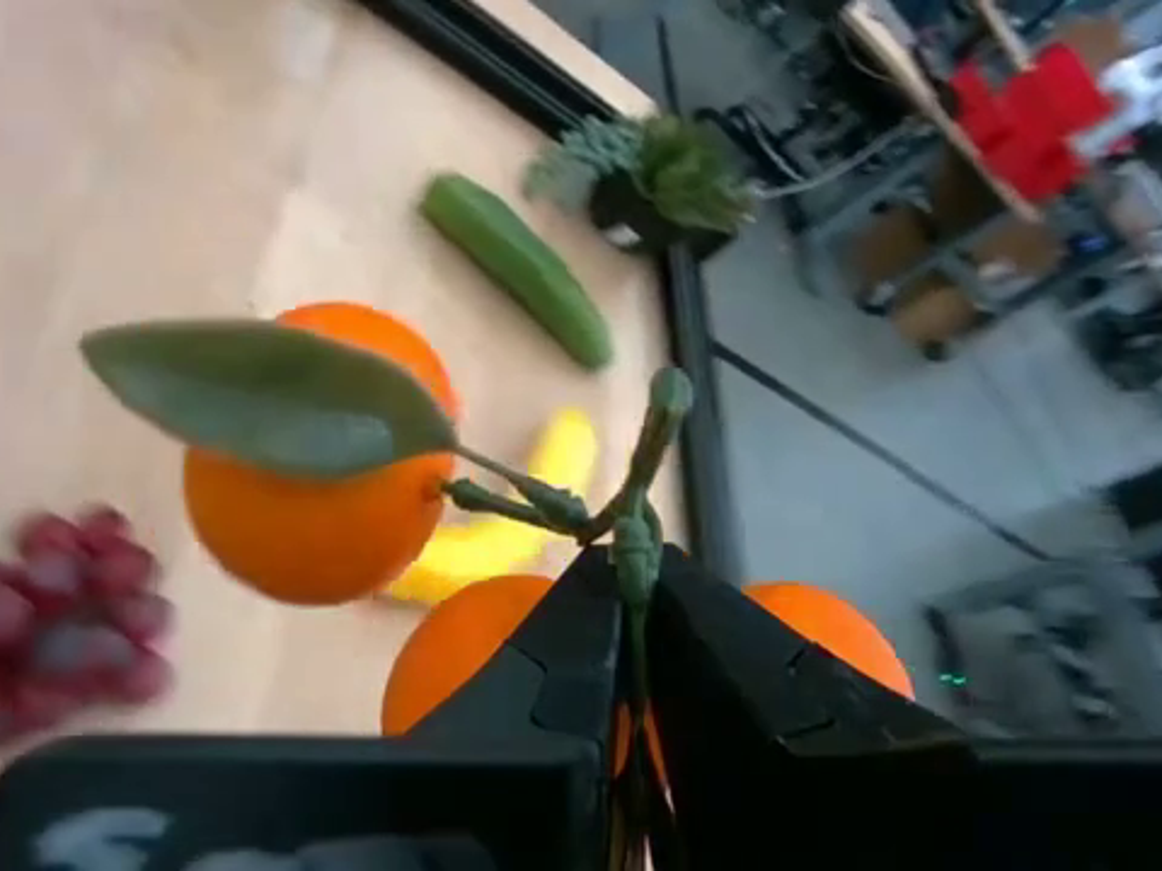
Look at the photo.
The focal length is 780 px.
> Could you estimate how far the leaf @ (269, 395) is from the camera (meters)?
0.099 m
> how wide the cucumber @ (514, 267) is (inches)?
1.6 in
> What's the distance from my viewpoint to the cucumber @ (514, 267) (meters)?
0.492 m
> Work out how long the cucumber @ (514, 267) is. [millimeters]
156 mm
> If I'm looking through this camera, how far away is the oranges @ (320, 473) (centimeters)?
10.2 cm
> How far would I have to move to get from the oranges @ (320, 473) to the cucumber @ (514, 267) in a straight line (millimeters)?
407 mm
